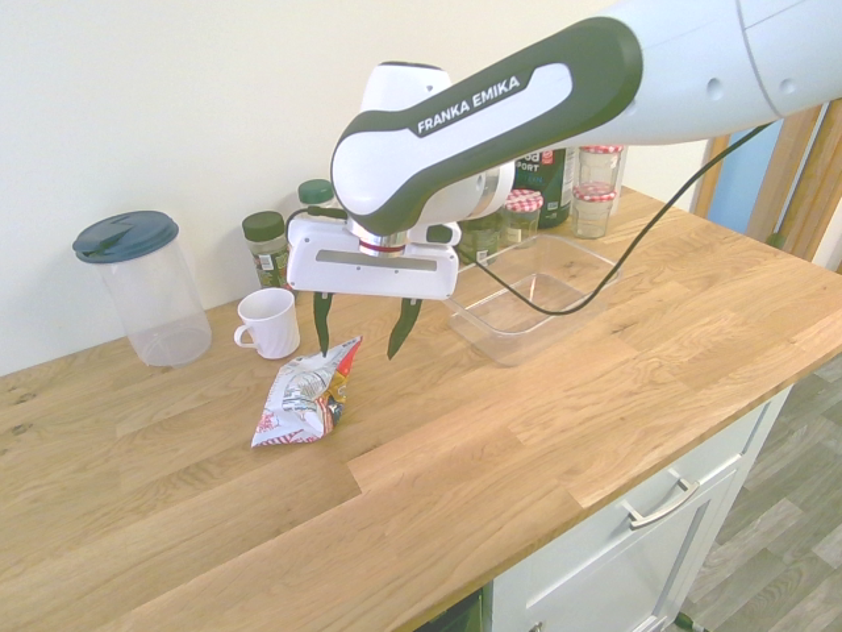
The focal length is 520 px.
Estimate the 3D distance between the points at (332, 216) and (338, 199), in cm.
14.0
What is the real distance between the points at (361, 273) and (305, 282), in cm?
6.3
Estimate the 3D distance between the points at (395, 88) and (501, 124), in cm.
18.9
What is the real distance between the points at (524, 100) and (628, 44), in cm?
6.4
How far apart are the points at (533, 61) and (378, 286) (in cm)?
34.1
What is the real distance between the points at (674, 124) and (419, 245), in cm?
31.4
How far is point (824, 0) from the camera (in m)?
0.253
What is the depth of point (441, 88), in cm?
48.5
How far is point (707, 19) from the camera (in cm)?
28.4
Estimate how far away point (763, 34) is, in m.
0.272
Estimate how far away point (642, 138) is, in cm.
33.6
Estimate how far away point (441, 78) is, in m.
0.492
